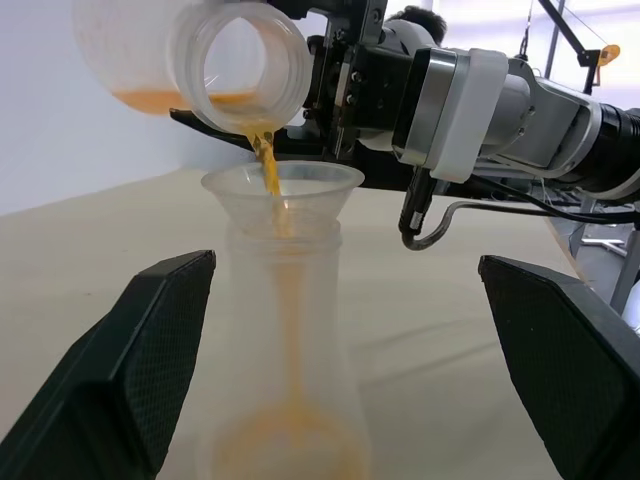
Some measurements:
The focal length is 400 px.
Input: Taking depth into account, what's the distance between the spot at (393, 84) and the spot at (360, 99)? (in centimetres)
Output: 1.5 cm
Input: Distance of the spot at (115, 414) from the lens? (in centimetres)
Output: 5.8 cm
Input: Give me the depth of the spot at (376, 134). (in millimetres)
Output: 183 mm
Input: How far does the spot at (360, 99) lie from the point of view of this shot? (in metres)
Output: 0.171 m
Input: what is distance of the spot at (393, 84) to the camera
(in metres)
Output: 0.169 m
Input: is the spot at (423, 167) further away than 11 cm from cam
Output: yes
